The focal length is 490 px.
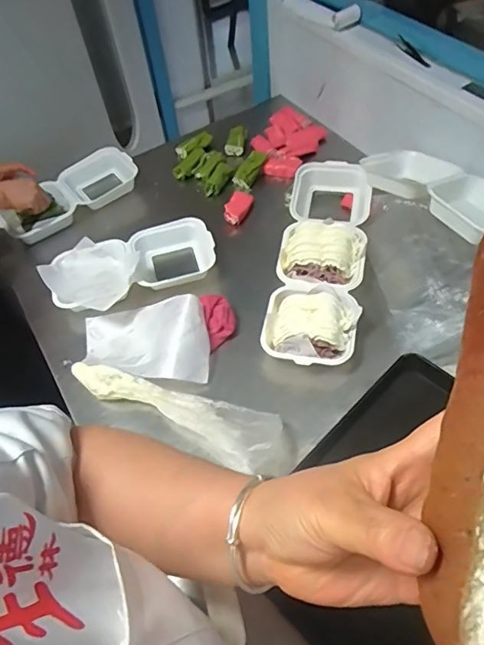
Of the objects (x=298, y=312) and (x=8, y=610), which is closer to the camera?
(x=8, y=610)

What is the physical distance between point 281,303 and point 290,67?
57.8cm

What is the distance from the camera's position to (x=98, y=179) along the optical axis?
3.039 feet

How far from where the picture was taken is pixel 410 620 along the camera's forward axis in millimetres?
638

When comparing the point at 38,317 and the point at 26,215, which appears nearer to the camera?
the point at 38,317

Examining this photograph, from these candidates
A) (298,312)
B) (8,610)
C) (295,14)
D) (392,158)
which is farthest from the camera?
(295,14)

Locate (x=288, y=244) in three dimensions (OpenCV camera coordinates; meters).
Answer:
(0.079, -0.132, 0.828)

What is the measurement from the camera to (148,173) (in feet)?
3.134

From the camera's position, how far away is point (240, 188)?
977 mm

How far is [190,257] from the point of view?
88.0 cm

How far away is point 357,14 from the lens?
3.007 feet

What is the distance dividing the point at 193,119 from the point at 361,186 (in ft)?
3.929

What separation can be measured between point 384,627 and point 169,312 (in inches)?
21.25

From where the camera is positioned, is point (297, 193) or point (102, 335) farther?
point (297, 193)

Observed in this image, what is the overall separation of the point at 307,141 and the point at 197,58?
0.885 meters

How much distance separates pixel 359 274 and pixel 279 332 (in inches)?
6.97

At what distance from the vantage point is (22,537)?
0.714ft

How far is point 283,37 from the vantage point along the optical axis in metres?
1.006

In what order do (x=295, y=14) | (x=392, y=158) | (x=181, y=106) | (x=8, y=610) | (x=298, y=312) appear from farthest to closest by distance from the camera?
(x=181, y=106) → (x=295, y=14) → (x=392, y=158) → (x=298, y=312) → (x=8, y=610)

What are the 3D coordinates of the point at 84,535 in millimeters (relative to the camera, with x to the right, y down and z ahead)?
(-78, 105, 241)

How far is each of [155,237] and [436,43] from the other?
65.6 cm

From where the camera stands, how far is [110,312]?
81.1 centimetres

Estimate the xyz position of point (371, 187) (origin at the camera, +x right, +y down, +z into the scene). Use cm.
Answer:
(23.8, -24.9, 90.0)
